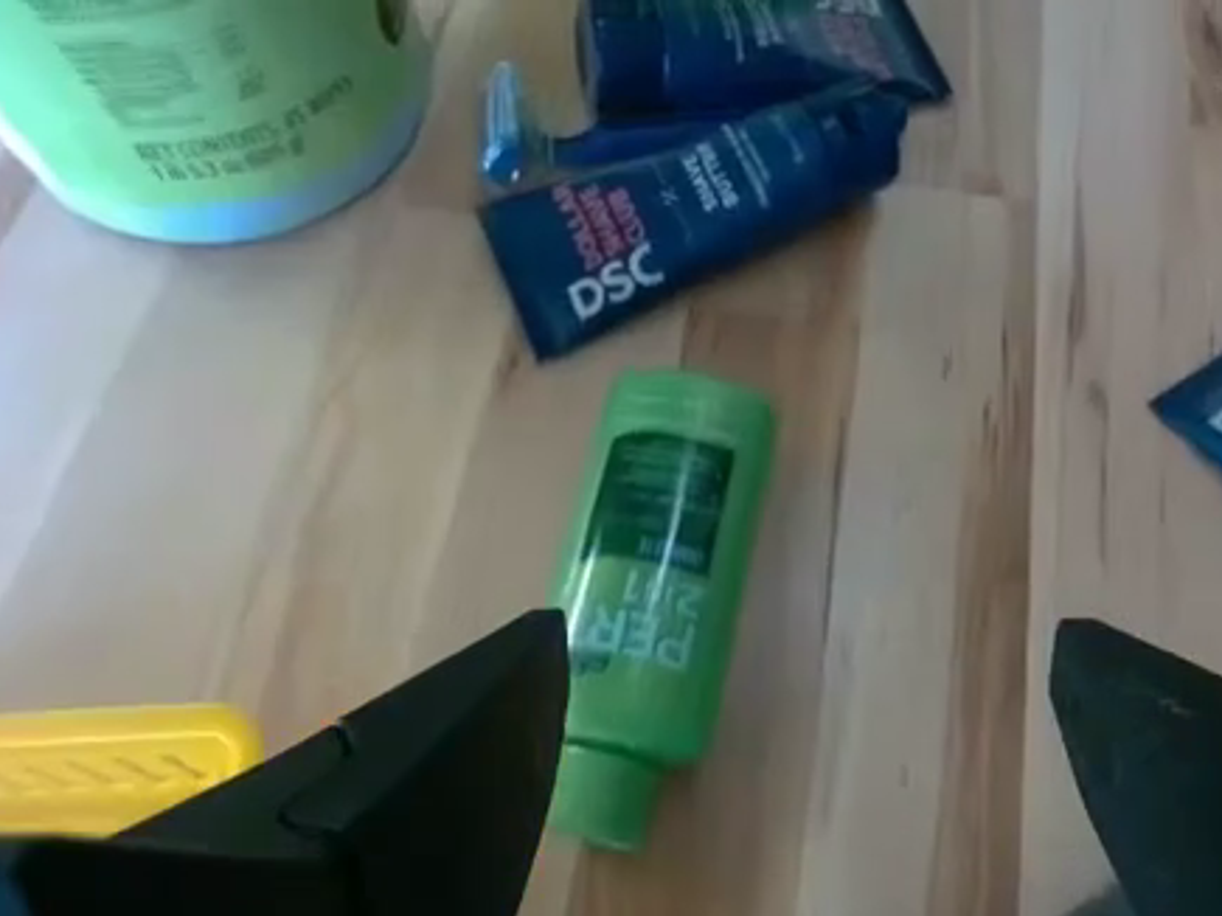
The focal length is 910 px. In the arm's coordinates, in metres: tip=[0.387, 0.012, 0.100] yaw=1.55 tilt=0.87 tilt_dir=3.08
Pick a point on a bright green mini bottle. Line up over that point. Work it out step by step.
Bright green mini bottle: pixel (684, 445)
Going straight down, the gripper lands at: (761, 824)
Error right in the picture: about -0.017 m
Error up in the picture: about 0.070 m
Picture right, in the arm's axes = (cos(yaw), sin(yaw)) = (cos(1.55), sin(1.55)) = (0.021, 1.000)
Picture up, in the arm's axes = (-sin(yaw), cos(yaw)) = (-1.000, 0.021)
Move = error right * picture right + error up * picture up = -0.017 * (0.021, 1.000) + 0.070 * (-1.000, 0.021) = (-0.070, -0.016) m
New position = tip + move = (0.387, 0.012) + (-0.070, -0.016) = (0.317, -0.004) m
Length of the move = sqrt((-0.070)^2 + (-0.016)^2) = 0.072 m
Lined up before moving (within 0.02 m)? 0.072 >= 0.02, so no
